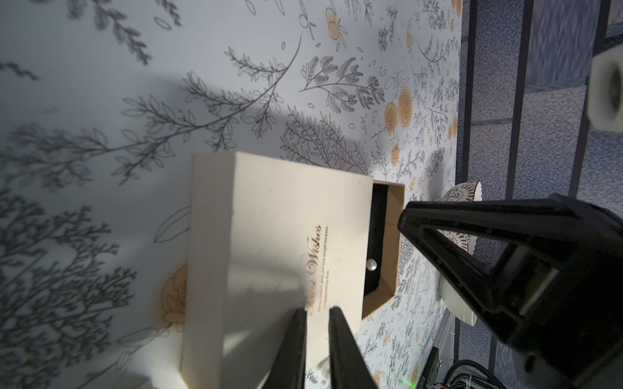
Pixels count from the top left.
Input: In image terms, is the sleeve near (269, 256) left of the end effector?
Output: yep
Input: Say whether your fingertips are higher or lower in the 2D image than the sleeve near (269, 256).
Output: lower
